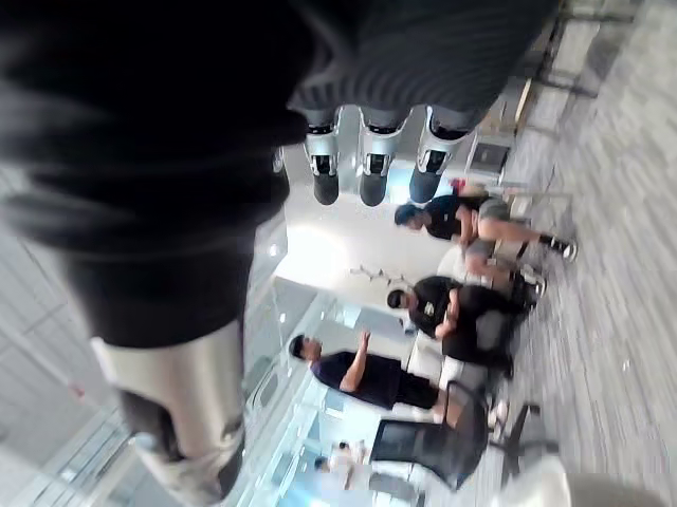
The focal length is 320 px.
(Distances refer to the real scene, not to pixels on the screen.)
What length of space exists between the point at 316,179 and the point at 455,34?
4.28 inches

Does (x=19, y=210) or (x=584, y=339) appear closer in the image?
(x=19, y=210)

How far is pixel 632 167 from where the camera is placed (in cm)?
128.8

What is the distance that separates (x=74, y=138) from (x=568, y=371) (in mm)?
1814

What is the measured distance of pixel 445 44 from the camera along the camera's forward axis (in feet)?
0.20

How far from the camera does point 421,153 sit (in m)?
0.15

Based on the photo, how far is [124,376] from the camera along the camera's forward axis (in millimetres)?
67

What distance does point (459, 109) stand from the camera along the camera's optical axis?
0.08 meters

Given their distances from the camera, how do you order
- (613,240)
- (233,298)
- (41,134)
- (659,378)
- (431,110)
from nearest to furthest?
(41,134)
(233,298)
(431,110)
(659,378)
(613,240)

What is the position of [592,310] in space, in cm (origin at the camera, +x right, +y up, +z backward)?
(110.4, -19.2, -133.8)

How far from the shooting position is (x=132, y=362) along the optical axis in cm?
6.5

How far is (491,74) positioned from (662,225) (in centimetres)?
142.2

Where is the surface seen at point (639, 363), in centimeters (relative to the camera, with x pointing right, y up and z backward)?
(96.6, -31.1, -98.3)

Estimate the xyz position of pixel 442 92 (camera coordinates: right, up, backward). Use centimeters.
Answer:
(2.6, 4.0, -7.4)

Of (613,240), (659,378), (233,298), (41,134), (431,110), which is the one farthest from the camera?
(613,240)

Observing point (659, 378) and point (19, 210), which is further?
point (659, 378)

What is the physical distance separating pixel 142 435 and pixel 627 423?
54.88 inches

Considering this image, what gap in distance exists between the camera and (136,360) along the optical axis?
0.212 feet

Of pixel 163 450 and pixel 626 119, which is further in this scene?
pixel 626 119

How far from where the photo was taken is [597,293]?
52.87 inches

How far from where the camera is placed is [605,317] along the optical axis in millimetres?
1236

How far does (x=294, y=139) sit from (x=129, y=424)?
73 mm

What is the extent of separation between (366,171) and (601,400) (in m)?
1.45
